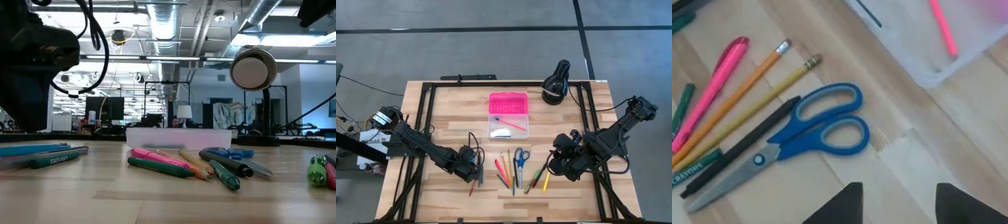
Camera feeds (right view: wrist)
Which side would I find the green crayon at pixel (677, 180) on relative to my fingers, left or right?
left
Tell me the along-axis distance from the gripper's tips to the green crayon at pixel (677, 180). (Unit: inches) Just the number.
7.3
